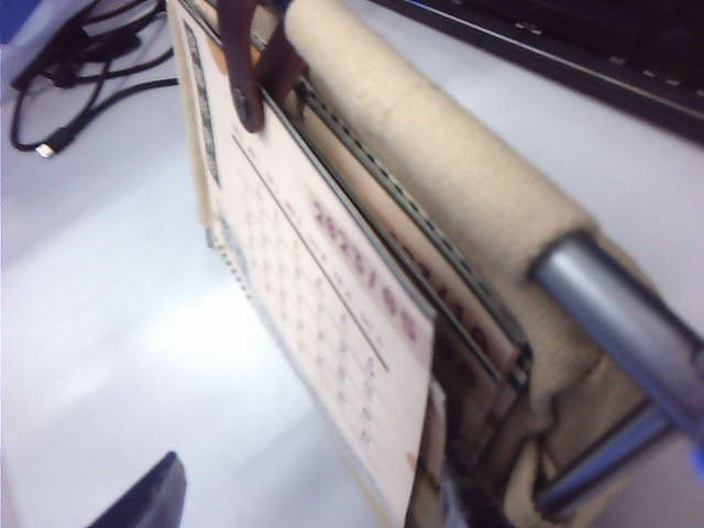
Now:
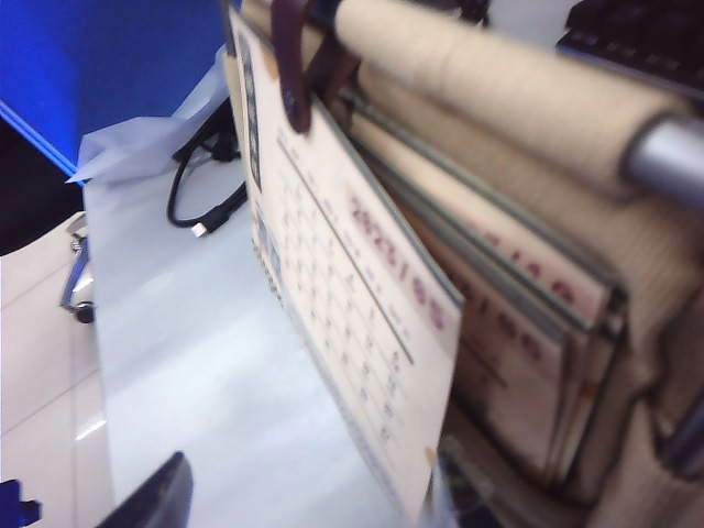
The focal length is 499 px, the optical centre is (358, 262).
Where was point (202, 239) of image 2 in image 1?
[51, 159]
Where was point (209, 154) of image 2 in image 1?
[51, 82]
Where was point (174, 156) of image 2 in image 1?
[13, 84]
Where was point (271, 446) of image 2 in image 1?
[127, 314]
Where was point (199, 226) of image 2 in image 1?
[44, 146]
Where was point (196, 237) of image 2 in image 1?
[43, 157]
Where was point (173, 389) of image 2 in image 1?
[31, 288]
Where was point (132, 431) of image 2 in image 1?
out of view
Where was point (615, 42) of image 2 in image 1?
out of view
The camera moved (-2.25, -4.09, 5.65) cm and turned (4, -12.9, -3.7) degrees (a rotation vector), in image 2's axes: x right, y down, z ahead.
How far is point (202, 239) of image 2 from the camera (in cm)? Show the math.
In image 1: (51, 159)
Lens distortion: small
Without the rotation = (51, 159) rotated by (-4, 12.9, 3.7) degrees = (197, 189)
Parallax in y = 189 - 239 = -50 px
Pixels from centre = 189 - 262 = -73 px
Depth = (focal length * move down - pixels from centre * move ahead) / parallax = (499 * (-4.09) - (-73) * 5.65) / (-50) = (-2040.91 - (-412.45)) / (-50) = -1628.46 / (-50) = 32.6 cm
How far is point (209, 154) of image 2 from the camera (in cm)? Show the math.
In image 1: (51, 82)
Lens distortion: small
Without the rotation = (51, 82) rotated by (-4, 12.9, 3.7) degrees = (203, 122)
Parallax in y = 122 - 154 = -32 px
Pixels from centre = 122 - 262 = -140 px
Depth = (focal length * move down - pixels from centre * move ahead) / parallax = (499 * (-4.09) - (-140) * 5.65) / (-32) = (-2040.91 - (-791)) / (-32) = -1249.91 / (-32) = 39.1 cm
